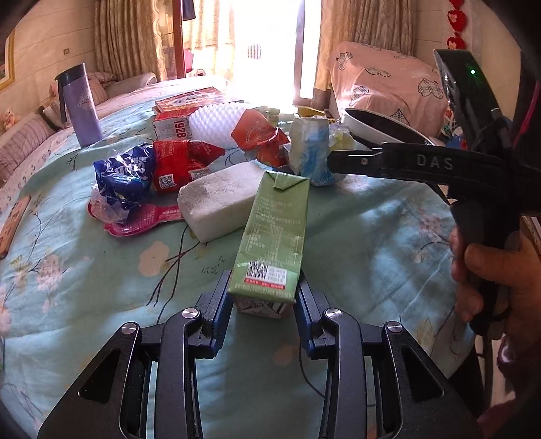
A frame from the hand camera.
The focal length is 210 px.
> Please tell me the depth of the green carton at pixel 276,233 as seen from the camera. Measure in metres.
0.109 metres
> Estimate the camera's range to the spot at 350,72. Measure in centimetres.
120.0 centimetres
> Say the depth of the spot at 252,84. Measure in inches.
110.3 inches
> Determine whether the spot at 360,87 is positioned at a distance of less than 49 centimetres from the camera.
no
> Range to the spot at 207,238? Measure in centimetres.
15.6 centimetres
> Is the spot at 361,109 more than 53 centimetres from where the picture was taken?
no
